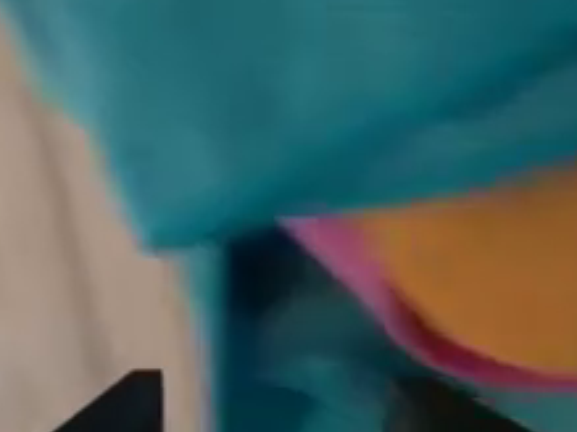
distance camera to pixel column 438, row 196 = 124mm
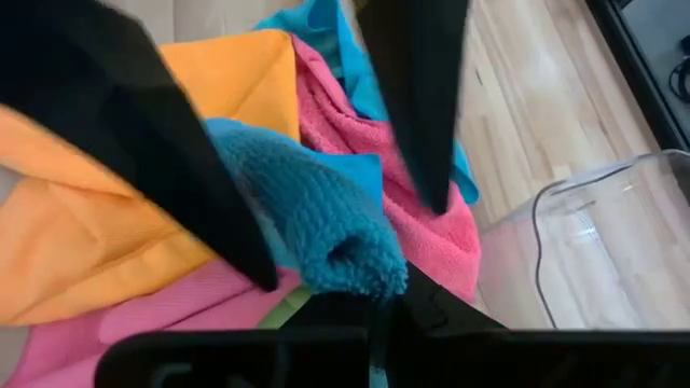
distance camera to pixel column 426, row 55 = 76mm
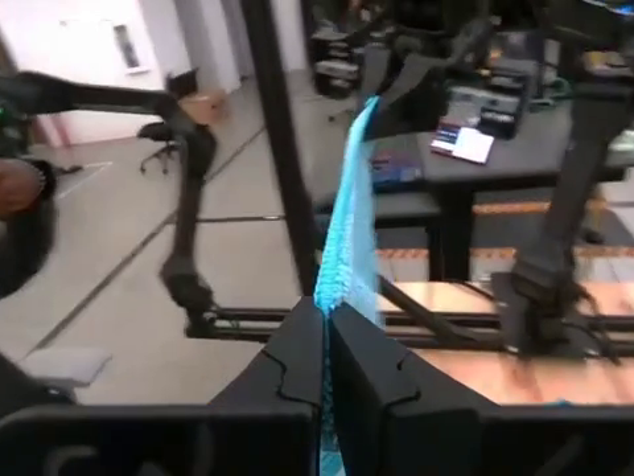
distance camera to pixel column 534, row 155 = 988mm
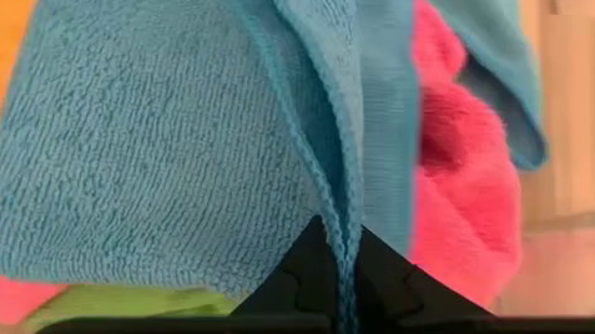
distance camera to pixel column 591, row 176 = 223mm
